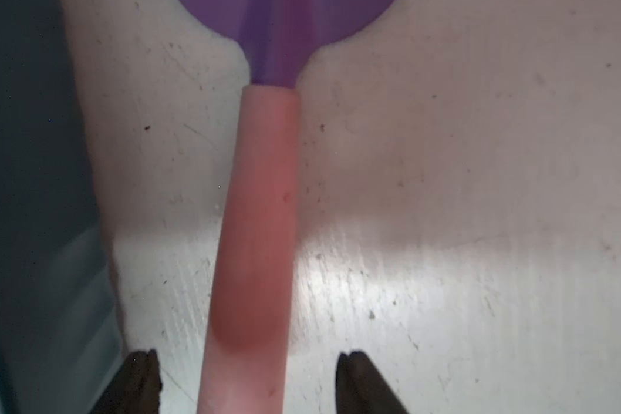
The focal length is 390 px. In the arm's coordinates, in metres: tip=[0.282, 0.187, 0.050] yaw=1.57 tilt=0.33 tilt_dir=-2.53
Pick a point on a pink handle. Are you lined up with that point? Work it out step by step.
Pink handle: at (259, 234)
Spot straight below the gripper: (267, 341)
Gap right in the picture ≈ -0.003 m
Gap up in the picture ≈ 0.027 m
Picture right, in the arm's axes = (cos(yaw), sin(yaw)) = (cos(1.57), sin(1.57)) = (0.001, 1.000)
Picture up, in the arm's axes = (-sin(yaw), cos(yaw)) = (-1.000, 0.001)
Move = gap right * picture right + gap up * picture up = -0.003 * (0.001, 1.000) + 0.027 * (-1.000, 0.001) = (-0.027, -0.003) m
Goal = tip + move = (0.282, 0.187) + (-0.027, -0.003) = (0.255, 0.184) m
Length of the move = sqrt((-0.027)^2 + (-0.003)^2) = 0.027 m
Lined up (within 0.02 m)? 0.027 >= 0.02, so no
